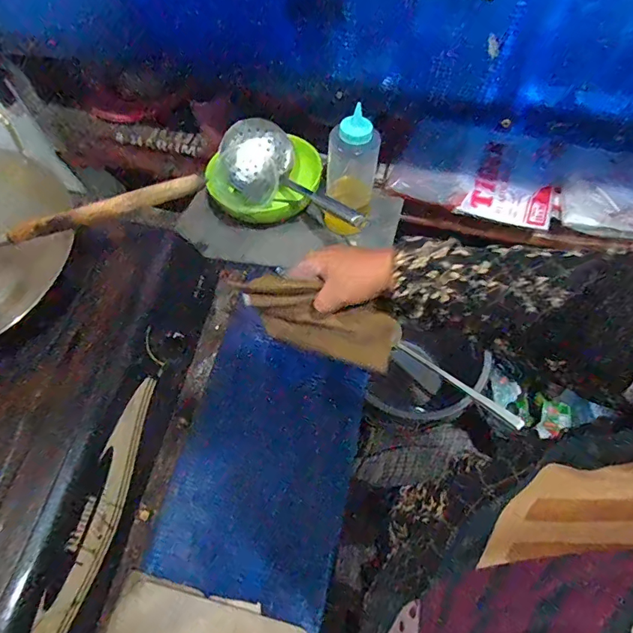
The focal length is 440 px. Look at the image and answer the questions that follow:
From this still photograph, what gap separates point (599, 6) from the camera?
0.442 m

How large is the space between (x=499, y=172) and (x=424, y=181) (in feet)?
0.378

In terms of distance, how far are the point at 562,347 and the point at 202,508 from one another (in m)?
0.414

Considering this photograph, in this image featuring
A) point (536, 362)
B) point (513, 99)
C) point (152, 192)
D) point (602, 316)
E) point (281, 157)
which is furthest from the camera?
point (281, 157)

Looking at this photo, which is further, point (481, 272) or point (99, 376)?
point (99, 376)

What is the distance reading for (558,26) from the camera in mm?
478

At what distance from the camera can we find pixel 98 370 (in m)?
0.511

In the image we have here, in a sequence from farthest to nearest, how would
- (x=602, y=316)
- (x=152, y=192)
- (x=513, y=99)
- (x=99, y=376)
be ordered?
(x=513, y=99), (x=99, y=376), (x=152, y=192), (x=602, y=316)

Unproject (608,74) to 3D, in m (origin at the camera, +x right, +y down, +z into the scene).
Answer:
(0.339, -0.282, 0.508)

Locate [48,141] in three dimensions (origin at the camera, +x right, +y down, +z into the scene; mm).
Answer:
(-507, -331, 826)

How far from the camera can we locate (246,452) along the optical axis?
0.537 meters

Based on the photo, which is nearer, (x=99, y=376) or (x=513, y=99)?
(x=99, y=376)

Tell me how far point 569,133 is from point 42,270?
716 millimetres

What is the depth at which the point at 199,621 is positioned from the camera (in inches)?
17.71

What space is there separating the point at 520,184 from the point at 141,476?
68.9 cm

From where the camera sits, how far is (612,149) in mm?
594

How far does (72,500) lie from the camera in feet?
1.455

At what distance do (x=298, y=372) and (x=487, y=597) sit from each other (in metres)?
0.376

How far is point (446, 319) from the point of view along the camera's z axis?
41.4cm

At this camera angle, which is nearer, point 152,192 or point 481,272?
point 481,272

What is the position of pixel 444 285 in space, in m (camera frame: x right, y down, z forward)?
(0.116, -0.028, 0.394)

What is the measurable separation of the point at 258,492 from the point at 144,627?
0.170 m

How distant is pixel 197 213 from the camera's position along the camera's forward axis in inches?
26.55
